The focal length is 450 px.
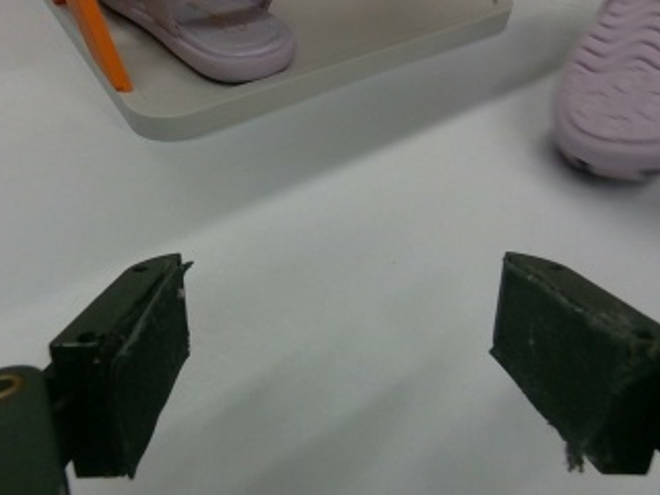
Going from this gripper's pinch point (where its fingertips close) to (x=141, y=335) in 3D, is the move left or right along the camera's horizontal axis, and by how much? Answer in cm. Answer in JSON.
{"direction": "left", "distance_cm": 3.4}

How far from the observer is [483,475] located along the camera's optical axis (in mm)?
115

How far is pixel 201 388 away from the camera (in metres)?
0.12

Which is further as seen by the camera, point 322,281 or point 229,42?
point 229,42

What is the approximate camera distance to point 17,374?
0.200 ft

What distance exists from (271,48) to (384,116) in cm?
6.1

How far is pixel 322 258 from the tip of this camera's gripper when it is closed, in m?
0.04

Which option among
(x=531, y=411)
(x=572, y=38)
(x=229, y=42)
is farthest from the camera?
(x=572, y=38)

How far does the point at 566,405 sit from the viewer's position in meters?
0.08

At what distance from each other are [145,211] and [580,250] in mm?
162

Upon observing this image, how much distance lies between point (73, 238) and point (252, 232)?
6.3 cm

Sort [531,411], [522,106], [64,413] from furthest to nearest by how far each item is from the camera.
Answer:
[522,106] > [531,411] > [64,413]

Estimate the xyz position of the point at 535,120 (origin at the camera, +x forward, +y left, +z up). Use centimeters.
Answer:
(22.2, -9.9, 6.2)

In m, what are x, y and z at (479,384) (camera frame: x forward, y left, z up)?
(0.131, -0.043, -0.040)

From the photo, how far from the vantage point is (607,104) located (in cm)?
17.2

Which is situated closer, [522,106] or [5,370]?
[5,370]

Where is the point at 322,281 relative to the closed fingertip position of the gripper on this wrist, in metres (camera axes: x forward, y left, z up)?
(0.036, 0.006, -0.004)

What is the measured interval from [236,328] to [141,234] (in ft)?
0.17

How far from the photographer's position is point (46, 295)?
0.14 metres

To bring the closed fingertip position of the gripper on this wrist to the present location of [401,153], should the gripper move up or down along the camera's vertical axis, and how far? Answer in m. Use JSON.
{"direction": "up", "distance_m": 0.049}

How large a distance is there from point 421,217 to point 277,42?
0.11 m

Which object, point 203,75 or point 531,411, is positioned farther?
point 203,75

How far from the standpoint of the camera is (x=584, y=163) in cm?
18.7

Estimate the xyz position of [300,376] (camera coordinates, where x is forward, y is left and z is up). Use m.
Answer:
(0.128, 0.009, -0.037)

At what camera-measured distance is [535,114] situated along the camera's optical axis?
0.739 feet

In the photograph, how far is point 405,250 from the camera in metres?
0.16

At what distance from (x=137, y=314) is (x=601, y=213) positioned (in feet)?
0.59
